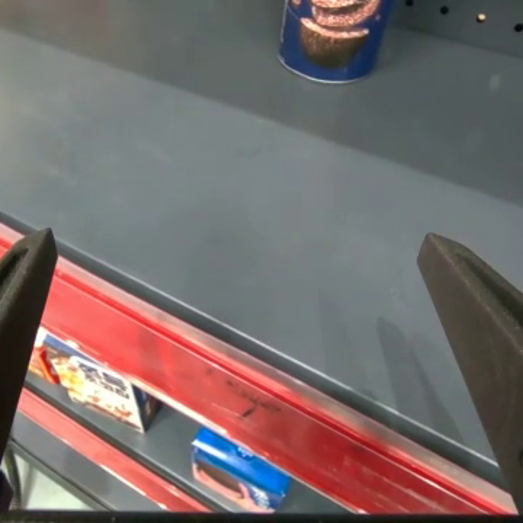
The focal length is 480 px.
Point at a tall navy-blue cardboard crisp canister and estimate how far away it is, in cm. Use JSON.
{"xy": [333, 28], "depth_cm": 28.5}
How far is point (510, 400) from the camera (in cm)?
8.7
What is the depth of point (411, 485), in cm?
17.1
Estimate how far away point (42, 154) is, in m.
0.262
